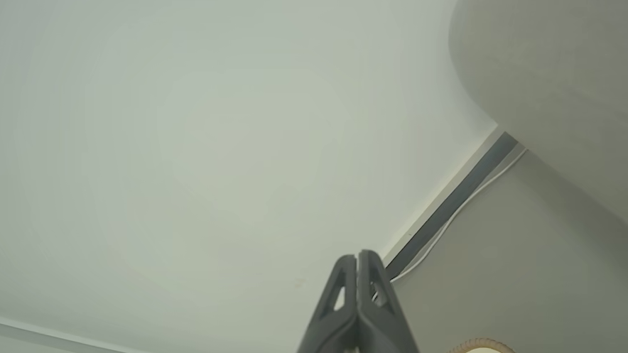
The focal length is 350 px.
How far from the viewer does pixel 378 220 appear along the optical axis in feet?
2.656

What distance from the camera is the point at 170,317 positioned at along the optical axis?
89.9 centimetres

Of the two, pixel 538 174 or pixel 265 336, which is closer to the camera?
pixel 538 174

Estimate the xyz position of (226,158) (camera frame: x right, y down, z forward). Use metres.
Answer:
(-0.167, -0.034, 0.709)

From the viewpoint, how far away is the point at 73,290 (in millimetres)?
828

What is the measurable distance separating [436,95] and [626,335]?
0.497 metres

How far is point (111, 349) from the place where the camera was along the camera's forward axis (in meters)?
0.901

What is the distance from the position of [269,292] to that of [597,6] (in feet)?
2.770

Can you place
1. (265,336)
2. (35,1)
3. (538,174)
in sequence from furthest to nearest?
(265,336) > (538,174) > (35,1)

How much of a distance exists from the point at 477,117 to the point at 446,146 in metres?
0.083

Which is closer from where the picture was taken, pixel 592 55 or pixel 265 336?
pixel 592 55

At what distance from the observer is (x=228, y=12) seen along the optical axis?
59.5 centimetres

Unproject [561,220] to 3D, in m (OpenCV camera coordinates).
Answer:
(0.417, 0.070, 0.544)

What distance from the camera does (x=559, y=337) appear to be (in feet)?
1.476

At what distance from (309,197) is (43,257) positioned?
583mm

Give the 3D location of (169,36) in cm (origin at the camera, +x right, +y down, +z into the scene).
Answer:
(-22.3, -21.5, 60.5)

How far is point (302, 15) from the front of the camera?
1.980 ft

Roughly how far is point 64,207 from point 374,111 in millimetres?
636

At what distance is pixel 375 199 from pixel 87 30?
0.577 m

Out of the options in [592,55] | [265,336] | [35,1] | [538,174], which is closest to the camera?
[592,55]

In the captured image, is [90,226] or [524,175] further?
[90,226]

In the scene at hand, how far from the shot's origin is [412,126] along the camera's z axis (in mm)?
706

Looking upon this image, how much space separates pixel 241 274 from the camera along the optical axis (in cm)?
85.4
